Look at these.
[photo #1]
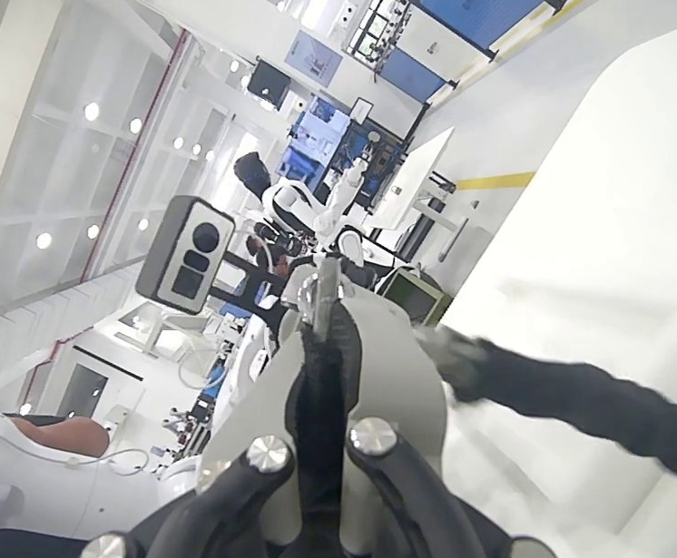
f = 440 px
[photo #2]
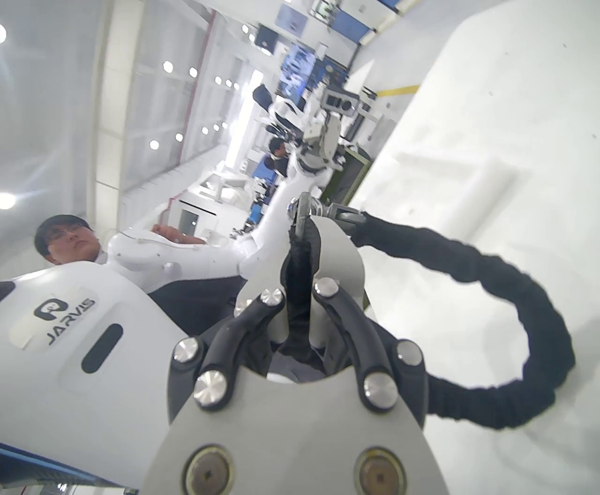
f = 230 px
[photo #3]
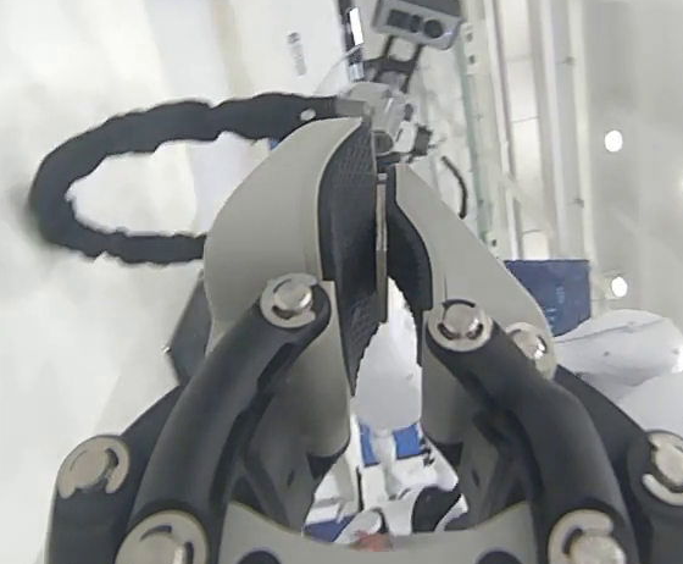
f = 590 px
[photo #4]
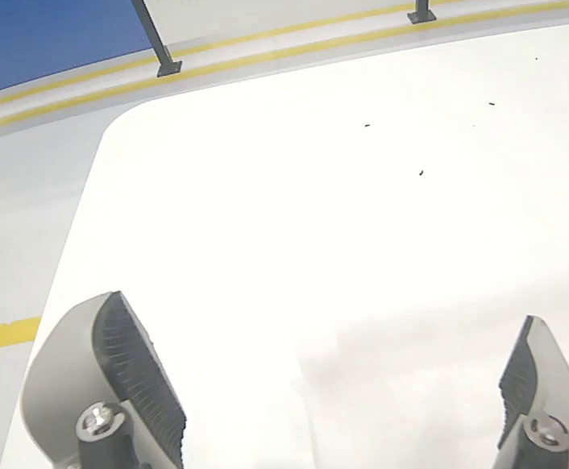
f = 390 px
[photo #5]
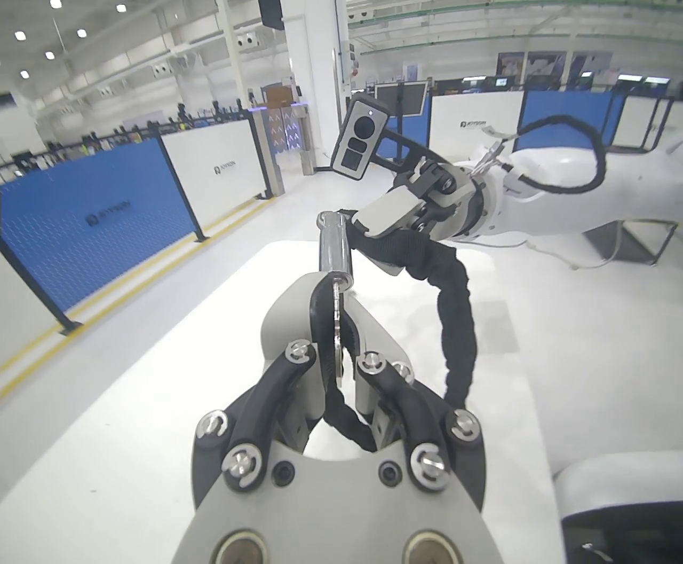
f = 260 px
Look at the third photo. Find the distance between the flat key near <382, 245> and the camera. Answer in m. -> approximately 0.12 m
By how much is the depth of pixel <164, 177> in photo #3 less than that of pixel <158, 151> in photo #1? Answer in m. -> 5.39 m
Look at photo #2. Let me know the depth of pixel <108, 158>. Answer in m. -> approximately 3.89 m
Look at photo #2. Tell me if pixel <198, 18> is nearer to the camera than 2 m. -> nope
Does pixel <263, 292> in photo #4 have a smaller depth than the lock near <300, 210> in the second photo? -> nope
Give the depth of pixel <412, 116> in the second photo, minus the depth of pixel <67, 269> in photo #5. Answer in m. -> -1.23 m
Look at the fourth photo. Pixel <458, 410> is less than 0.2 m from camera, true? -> yep
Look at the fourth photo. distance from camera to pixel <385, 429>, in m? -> approximately 0.16 m
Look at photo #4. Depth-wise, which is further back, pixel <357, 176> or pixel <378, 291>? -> pixel <357, 176>
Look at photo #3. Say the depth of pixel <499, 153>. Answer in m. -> approximately 5.69 m
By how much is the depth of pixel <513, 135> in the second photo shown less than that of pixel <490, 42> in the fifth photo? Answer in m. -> 3.06 m
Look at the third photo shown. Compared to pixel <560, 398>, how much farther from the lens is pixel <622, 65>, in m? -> approximately 4.60 m
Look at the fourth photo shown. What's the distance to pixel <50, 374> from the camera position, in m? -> approximately 0.09 m
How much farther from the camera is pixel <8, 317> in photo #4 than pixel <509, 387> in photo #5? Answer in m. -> 1.03 m
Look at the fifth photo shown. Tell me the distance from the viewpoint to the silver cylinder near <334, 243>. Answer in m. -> approximately 0.15 m
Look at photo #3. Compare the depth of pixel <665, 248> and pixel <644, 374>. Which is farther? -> pixel <665, 248>
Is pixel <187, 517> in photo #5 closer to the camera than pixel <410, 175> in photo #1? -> yep
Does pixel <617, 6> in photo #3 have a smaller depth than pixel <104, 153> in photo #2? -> nope
